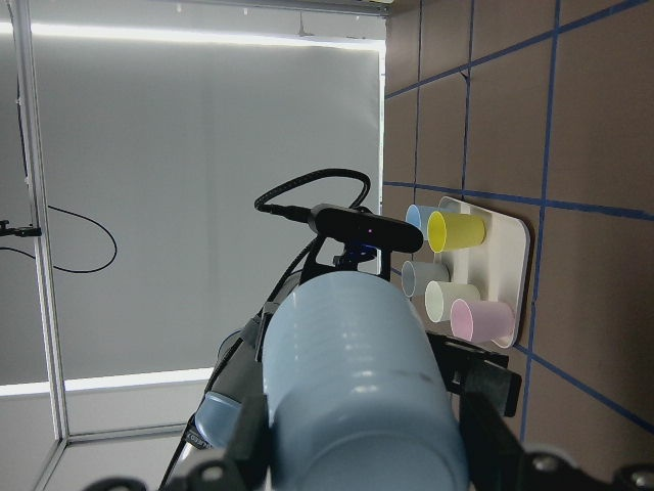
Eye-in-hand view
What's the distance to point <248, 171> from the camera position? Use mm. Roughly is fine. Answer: approx. 1562 millimetres
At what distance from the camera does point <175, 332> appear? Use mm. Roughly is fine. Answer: approx. 1638 millimetres
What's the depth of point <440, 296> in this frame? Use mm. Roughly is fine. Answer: approx. 893 millimetres
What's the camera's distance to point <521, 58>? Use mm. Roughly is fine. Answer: approx. 744 millimetres
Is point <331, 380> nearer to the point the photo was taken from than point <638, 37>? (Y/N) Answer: Y
